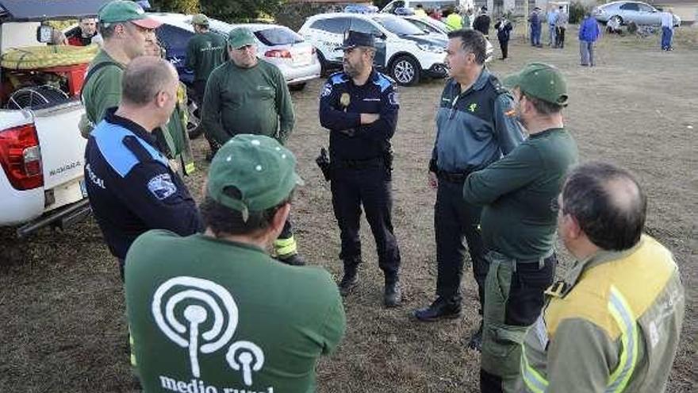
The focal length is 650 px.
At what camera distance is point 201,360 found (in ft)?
5.25

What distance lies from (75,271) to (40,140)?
48.6 inches

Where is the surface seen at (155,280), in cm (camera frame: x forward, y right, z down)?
(162, -48, 21)

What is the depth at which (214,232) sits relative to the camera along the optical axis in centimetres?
167

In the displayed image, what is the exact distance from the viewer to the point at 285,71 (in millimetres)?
12344

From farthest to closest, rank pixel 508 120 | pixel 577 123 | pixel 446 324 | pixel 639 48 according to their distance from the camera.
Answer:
pixel 639 48 > pixel 577 123 > pixel 446 324 > pixel 508 120

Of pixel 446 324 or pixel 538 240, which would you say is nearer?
pixel 538 240

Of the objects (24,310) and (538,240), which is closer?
(538,240)

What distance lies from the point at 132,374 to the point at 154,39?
6.66 feet

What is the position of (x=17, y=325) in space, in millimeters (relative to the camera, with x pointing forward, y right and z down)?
(4305, -2189, 855)

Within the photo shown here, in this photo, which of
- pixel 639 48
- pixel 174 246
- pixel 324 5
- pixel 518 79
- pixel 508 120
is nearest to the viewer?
pixel 174 246

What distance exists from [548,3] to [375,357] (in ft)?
134

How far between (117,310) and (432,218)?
9.96ft

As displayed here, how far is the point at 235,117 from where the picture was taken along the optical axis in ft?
16.2

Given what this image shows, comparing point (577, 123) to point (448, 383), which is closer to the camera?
point (448, 383)

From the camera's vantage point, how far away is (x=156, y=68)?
2719 millimetres

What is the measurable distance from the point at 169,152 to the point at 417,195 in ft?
12.6

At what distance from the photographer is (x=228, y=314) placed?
1550mm

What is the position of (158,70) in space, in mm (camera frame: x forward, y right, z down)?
(2719, -796, -527)

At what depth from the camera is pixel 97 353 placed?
398 cm

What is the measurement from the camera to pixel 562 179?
2.98 metres

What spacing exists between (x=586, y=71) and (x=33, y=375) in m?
17.2

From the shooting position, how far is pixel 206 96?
4988mm
